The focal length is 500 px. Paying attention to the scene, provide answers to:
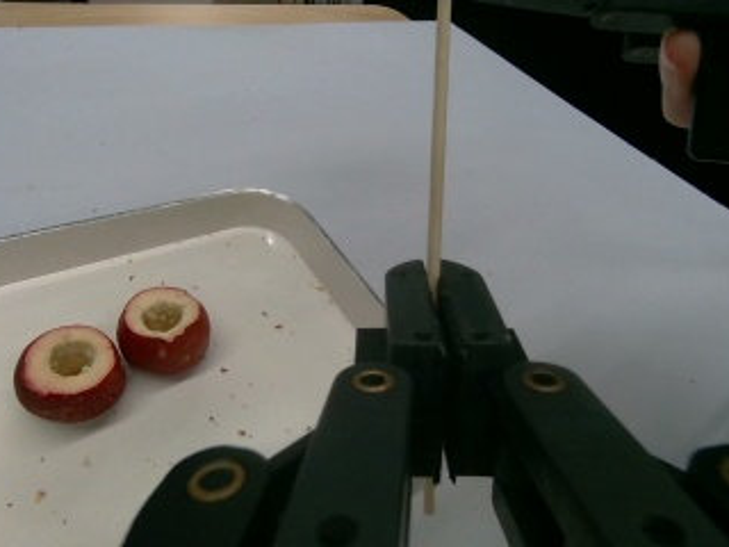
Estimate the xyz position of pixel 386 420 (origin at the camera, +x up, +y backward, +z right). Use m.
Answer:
(-0.018, -0.061, 0.003)

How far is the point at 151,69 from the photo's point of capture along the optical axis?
33.4cm

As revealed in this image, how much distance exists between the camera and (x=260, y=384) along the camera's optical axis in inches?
7.34

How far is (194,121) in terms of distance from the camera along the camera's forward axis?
0.989 ft

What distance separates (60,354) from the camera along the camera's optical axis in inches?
6.36

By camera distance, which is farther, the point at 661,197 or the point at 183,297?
the point at 661,197

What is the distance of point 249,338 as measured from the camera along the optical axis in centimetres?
19.9

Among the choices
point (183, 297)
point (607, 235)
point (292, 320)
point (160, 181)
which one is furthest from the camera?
point (607, 235)

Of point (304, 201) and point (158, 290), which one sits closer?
point (158, 290)

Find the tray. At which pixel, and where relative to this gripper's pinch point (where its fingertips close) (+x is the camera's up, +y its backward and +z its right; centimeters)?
(272, 215), offset (3.6, -12.9, -5.8)

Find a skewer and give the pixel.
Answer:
[438, 137]

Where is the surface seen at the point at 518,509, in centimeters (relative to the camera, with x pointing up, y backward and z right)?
(-3.2, -6.7, 2.1)

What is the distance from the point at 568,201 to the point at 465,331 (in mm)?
287

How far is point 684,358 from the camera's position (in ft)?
0.81

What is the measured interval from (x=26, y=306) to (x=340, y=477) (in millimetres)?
186

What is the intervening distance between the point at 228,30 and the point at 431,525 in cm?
39.1

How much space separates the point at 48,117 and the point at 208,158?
8.9 centimetres

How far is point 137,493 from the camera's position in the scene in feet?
0.50

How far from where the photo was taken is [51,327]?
186mm
